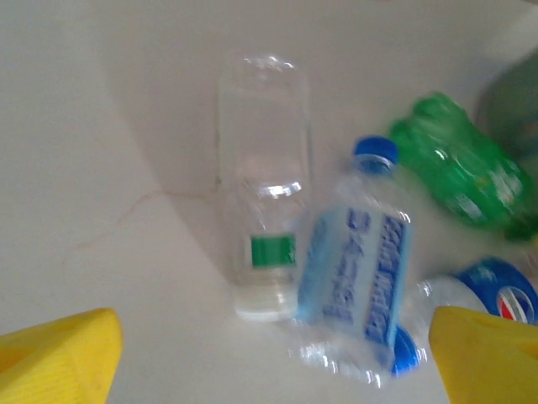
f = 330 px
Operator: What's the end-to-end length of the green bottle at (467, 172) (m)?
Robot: 0.117
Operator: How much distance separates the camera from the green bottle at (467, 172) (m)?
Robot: 0.247
